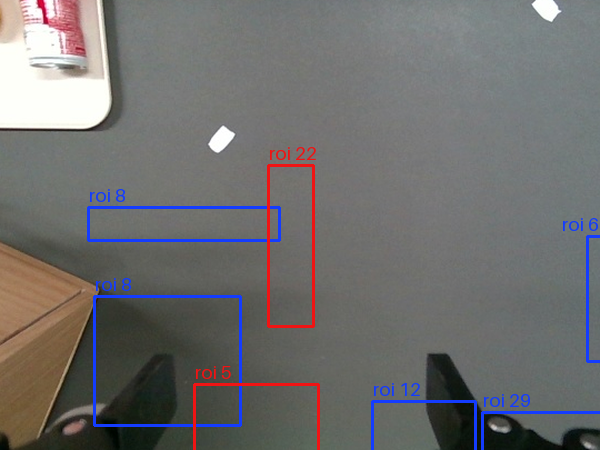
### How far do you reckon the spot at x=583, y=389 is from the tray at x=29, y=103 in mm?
About 748 millimeters.

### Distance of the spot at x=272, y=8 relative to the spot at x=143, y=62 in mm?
About 152 millimeters.

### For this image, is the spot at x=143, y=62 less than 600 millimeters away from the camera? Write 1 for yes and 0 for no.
1

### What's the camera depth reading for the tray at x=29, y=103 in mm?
About 485 millimeters.

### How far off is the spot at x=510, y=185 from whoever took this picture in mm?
About 474 millimeters.

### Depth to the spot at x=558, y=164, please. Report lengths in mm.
About 465 millimeters.

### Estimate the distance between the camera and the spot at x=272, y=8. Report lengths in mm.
About 447 millimeters.

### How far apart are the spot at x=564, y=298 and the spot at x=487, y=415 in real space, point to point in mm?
About 492 millimeters.

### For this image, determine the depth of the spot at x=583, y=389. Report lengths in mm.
About 528 millimeters.

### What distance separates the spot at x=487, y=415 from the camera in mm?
About 98 millimeters.

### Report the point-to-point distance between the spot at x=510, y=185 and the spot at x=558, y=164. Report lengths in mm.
About 58 millimeters.

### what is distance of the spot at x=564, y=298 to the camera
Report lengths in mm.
About 501 millimeters.

